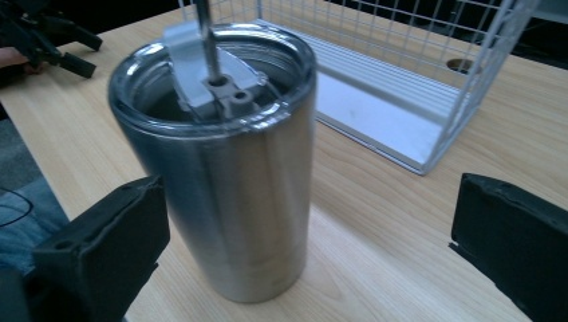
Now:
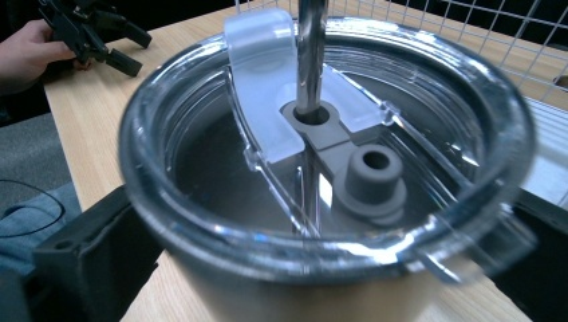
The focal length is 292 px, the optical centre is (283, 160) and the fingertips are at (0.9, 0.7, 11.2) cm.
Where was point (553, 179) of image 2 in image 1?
[432, 133]
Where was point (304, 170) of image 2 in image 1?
[216, 112]
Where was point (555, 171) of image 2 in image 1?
[435, 128]
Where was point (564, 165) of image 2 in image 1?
[441, 124]
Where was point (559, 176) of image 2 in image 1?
[436, 131]
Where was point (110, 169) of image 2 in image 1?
[76, 159]
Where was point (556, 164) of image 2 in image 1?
[437, 124]
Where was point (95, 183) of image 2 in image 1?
[64, 172]
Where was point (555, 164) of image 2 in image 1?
[436, 124]
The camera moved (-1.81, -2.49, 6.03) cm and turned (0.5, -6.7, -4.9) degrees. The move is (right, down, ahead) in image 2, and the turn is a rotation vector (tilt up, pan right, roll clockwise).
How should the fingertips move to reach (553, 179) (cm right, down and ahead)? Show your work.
Same point in image 1: (432, 133)
Lens distortion: small
Corrected for the turn = (432, 133) rotated by (-0.5, 6.7, 4.9) degrees = (480, 149)
Parallax in x = 480 - 553 = -73 px
Pixels from centre = 480 - 283 = 197 px
Depth = (focal length * move right - pixels from centre * move ahead) / parallax = (292 * (-1.81) - 197 * 6.03) / (-73) = (-528.52 - 1187.91) / (-73) = -1716.43 / (-73) = 23.5 cm
Right of the camera ~ 22.0 cm
Down from the camera ~ 1.5 cm
From the fingertips = (right, down, depth) - fingertips = (22.0, 1.5, 23.5) - (0.9, 0.7, 11.2) = (21.1, 0.8, 12.3) cm
Between the fingers? no
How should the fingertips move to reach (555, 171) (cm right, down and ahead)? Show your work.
Same point in image 1: (435, 128)
Lens distortion: small
Corrected for the turn = (435, 128) rotated by (-0.5, 6.7, 4.9) degrees = (484, 144)
Parallax in x = 484 - 555 = -71 px
Pixels from centre = 484 - 283 = 201 px
Depth = (focal length * move right - pixels from centre * move ahead) / parallax = (292 * (-1.81) - 201 * 6.03) / (-71) = (-528.52 - 1212.03) / (-71) = -1740.55 / (-71) = 24.5 cm
Right of the camera ~ 23.0 cm
Down from the camera ~ 0.9 cm
From the fingertips = (right, down, depth) - fingertips = (23.0, 0.9, 24.5) - (0.9, 0.7, 11.2) = (22.1, 0.2, 13.3) cm
Between the fingers? no
